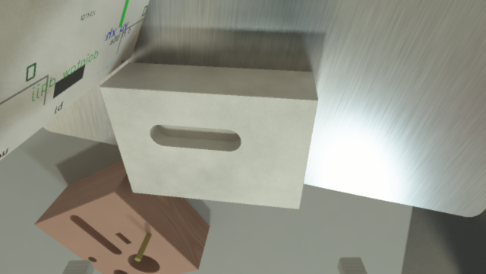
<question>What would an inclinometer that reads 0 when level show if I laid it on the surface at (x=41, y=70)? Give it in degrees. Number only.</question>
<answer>90</answer>
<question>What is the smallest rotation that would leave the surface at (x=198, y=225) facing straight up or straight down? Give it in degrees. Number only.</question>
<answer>90</answer>
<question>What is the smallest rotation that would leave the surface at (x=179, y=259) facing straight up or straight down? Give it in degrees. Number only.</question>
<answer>1</answer>
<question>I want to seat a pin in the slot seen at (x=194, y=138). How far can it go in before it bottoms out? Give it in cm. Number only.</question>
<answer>1.3</answer>
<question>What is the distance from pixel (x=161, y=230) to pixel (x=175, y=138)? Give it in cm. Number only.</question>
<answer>10.6</answer>
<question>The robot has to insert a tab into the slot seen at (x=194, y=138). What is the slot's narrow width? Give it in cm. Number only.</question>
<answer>2.0</answer>
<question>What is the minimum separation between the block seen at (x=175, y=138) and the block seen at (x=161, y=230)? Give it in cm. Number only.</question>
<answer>0.4</answer>
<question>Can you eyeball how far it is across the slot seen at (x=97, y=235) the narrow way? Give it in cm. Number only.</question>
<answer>1.3</answer>
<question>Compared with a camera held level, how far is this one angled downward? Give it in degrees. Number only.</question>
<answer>54</answer>
